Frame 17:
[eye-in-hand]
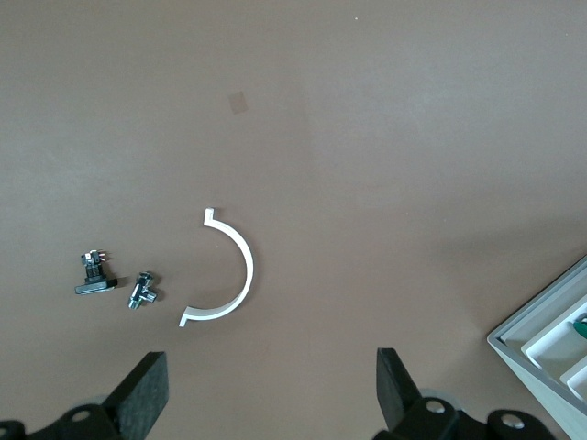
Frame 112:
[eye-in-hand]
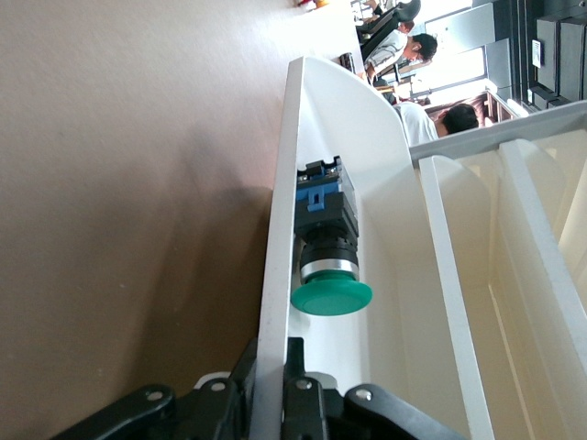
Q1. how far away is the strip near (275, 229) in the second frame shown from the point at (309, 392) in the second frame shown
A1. ~0.073 m

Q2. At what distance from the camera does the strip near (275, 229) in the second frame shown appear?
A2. That's 0.162 m.

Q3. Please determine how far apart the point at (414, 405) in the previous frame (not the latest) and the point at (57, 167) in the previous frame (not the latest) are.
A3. About 0.605 m.

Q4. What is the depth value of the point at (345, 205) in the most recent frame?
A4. 0.175 m from the camera.

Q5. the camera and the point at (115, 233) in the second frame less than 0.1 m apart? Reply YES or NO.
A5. NO

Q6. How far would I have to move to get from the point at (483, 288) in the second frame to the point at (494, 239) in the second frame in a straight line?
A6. About 0.163 m apart.

